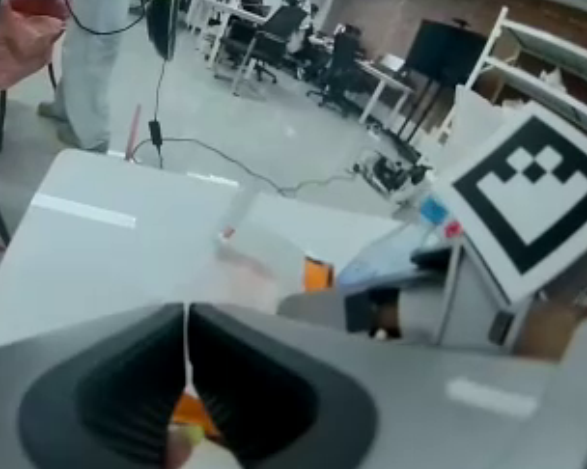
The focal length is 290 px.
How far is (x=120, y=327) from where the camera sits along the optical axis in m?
0.078

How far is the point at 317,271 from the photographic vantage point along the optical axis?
0.724 ft

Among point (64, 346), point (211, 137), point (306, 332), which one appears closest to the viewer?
point (64, 346)

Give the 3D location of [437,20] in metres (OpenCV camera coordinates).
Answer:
(2.336, -2.856, 3.612)

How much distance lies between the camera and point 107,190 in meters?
0.378

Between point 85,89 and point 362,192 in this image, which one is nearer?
point 85,89

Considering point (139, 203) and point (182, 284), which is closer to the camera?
point (182, 284)

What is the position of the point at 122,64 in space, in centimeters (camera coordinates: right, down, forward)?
(-134.0, -138.8, 182.0)

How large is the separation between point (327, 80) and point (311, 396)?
4.184m

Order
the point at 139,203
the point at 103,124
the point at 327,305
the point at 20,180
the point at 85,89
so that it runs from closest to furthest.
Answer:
the point at 327,305 < the point at 139,203 < the point at 20,180 < the point at 85,89 < the point at 103,124

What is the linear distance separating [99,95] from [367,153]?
8.657ft

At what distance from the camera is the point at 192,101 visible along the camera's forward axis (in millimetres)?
1910

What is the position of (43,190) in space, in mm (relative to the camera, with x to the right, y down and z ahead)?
(-342, -46, 303)

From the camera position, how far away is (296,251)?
1.742 feet

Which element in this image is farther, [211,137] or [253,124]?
[253,124]

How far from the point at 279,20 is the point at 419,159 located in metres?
2.260

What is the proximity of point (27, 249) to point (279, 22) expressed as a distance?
2.992m

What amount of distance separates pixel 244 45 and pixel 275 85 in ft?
4.102

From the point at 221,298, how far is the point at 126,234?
0.502 feet

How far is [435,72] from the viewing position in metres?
3.382

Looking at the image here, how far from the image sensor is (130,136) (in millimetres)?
1214

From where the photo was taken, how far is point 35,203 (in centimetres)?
28.4

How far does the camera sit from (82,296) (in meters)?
0.265
